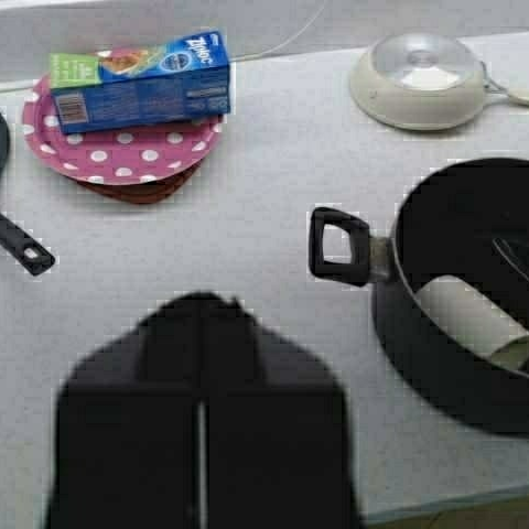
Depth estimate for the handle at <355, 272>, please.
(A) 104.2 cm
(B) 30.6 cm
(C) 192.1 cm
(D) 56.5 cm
D
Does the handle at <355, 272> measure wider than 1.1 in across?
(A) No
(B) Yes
B
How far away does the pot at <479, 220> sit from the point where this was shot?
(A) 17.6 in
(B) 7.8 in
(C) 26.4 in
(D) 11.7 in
C
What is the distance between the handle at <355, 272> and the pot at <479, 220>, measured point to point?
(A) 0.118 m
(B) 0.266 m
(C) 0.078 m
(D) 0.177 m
D
